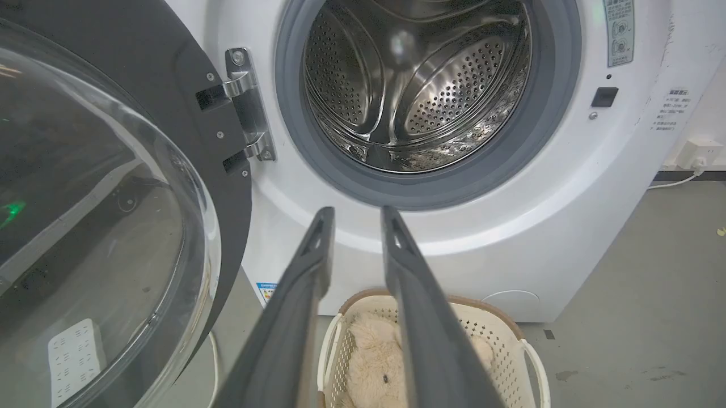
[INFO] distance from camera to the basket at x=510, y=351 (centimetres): 42
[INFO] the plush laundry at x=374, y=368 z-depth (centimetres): 40
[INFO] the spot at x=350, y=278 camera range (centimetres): 50
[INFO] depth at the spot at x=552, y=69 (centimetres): 29
